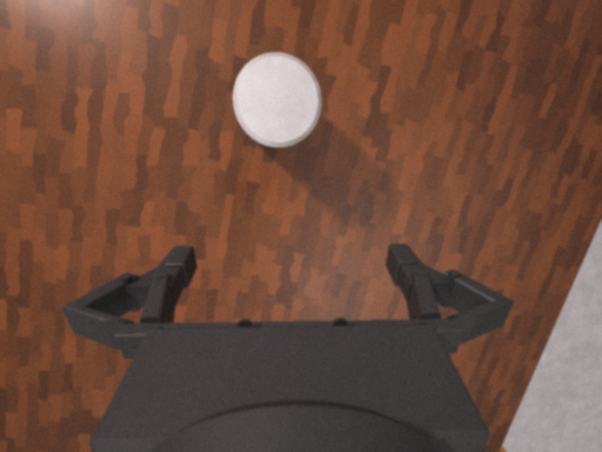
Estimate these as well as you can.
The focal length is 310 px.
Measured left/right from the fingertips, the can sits 0.011 meters left.
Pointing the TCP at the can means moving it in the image up.
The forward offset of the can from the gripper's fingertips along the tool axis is 0.136 meters.
